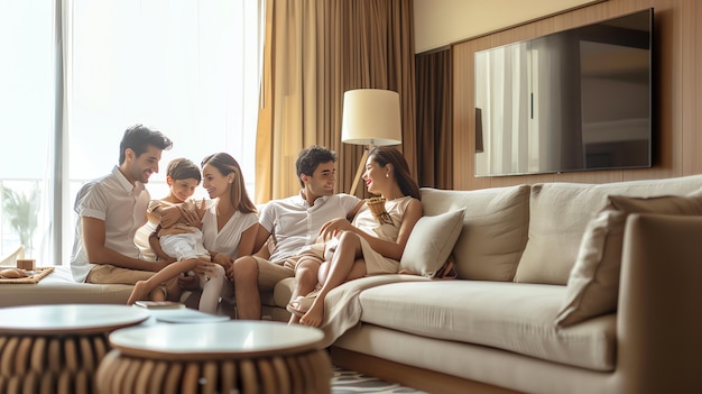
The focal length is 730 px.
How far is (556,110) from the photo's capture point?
4750 mm

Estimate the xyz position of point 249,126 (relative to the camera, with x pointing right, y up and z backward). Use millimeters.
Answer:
(-769, 535, -5504)

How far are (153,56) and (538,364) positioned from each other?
383 centimetres

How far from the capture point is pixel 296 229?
13.1 feet

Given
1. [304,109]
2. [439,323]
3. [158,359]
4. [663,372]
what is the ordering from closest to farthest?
1. [158,359]
2. [663,372]
3. [439,323]
4. [304,109]

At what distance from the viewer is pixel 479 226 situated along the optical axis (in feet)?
10.9

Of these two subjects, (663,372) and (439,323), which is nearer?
(663,372)

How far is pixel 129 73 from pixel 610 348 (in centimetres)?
401

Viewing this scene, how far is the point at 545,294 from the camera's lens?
2492 mm

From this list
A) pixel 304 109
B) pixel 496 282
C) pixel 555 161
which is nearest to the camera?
pixel 496 282

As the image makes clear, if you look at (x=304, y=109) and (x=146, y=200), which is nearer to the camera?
(x=146, y=200)

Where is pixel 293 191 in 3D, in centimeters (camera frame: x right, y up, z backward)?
(-44, 4, -554)

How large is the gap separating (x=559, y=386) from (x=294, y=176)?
3.61 metres

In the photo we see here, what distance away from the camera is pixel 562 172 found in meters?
4.72

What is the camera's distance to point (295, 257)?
3838 millimetres

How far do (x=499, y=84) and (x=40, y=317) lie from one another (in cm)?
393

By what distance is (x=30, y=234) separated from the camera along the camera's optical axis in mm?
4746

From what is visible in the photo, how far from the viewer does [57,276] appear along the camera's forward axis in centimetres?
373

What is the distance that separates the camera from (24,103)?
4695 mm

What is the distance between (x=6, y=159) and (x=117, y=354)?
3631mm

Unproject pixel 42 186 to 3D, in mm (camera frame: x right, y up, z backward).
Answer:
(-2009, 66, -4727)

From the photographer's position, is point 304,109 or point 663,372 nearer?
point 663,372

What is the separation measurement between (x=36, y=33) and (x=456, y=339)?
11.8 feet
